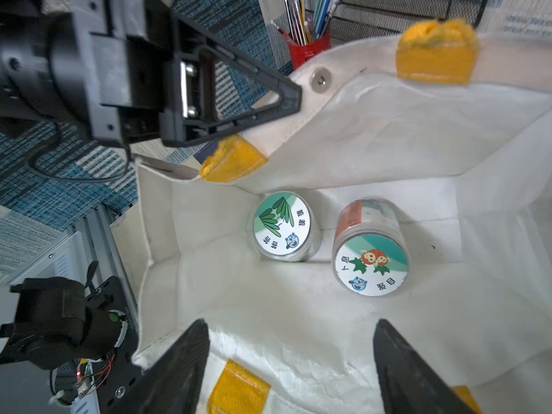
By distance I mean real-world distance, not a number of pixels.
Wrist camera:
A straight line from point (94,365) to point (384,90) would be 497 millimeters long.
The camera sees point (94,365) at a depth of 366 millimeters.
The distance from point (164,98) to point (390,97) is 144 millimeters.
From the lens, point (164,98) is about 140 millimeters away.
Given point (384,90) and point (275,56), the farther one from the lens is point (275,56).
Given point (390,97) and point (549,50), the farther one from the lens is point (390,97).
